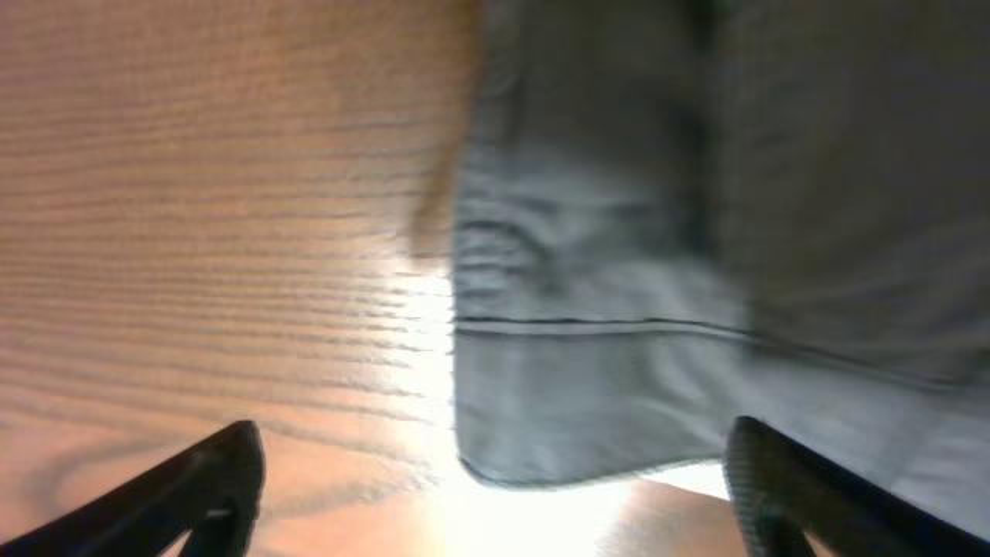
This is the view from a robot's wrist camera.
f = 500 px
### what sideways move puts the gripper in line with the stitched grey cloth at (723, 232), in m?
0.05 meters right or so.

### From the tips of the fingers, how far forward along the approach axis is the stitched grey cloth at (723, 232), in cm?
That'd be 3 centimeters.

